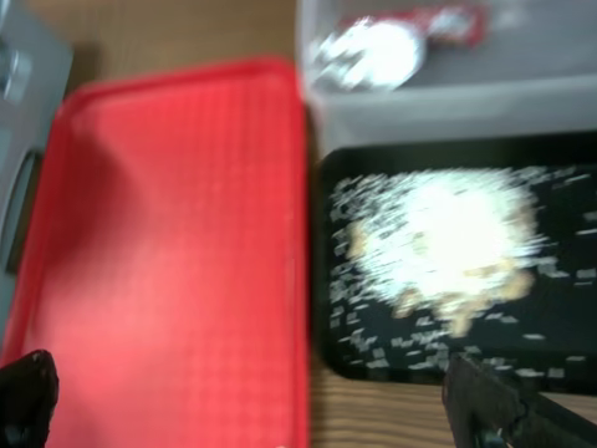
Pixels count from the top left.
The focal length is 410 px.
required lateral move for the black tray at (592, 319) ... right
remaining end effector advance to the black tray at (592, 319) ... 6.5 inches
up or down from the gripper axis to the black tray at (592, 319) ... down
